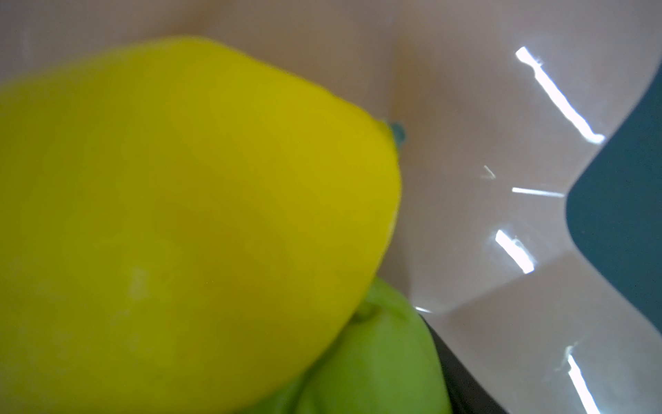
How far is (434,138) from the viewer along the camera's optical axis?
0.254 feet

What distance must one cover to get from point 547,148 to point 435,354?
0.270 feet

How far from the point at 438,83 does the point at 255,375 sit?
0.11 m

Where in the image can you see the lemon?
(179, 215)

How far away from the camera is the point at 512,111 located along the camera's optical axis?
8.0 cm

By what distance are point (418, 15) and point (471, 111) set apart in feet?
0.11

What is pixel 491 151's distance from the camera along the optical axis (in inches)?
3.29

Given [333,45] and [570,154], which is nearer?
[333,45]

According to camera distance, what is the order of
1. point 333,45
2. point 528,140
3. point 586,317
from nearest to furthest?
point 333,45 < point 528,140 < point 586,317

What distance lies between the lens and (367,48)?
65 millimetres

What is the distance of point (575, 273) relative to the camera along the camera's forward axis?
104 millimetres

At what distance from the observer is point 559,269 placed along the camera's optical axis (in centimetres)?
10.3

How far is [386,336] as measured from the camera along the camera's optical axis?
65 mm

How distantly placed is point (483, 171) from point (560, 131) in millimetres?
33

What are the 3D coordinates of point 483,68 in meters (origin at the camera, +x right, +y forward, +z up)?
(0.050, 0.074, 0.040)

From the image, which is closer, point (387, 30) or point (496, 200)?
point (387, 30)

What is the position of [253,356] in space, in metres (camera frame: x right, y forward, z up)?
(-0.024, 0.073, -0.045)

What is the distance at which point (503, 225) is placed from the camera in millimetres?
94
